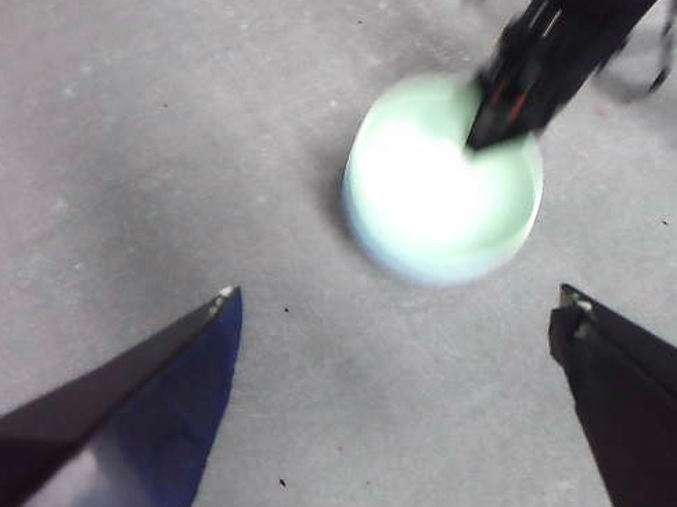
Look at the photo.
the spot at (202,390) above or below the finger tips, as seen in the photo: below
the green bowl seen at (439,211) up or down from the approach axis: down
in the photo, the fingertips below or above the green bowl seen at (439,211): below
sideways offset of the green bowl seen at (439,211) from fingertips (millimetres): right by 29
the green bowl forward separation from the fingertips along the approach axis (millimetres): 305
